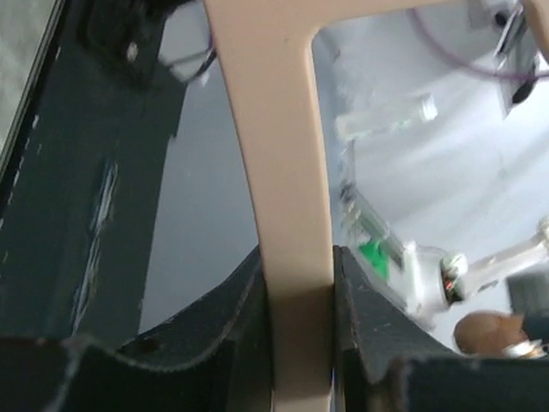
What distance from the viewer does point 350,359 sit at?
0.070 m

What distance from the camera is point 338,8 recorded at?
8.4 cm

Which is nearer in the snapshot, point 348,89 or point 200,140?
point 200,140

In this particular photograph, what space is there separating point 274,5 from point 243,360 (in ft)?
0.189

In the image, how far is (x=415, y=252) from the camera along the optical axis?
1.051 m

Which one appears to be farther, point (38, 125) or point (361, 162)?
point (361, 162)

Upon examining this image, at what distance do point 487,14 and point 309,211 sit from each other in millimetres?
779

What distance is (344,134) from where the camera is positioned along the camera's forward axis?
87.7cm

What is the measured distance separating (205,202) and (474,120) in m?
0.952

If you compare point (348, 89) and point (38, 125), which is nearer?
point (38, 125)

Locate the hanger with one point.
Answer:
[267,114]

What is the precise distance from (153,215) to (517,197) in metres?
1.424

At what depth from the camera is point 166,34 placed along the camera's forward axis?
47.2cm

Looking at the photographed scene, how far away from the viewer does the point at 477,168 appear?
1.411 metres

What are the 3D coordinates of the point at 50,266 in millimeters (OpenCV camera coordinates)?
(-135, 37, 324)

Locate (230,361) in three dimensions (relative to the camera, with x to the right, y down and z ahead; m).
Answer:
(-0.006, 0.021, 0.071)

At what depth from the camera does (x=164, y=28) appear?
0.470 m

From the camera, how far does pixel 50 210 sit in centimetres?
33.2
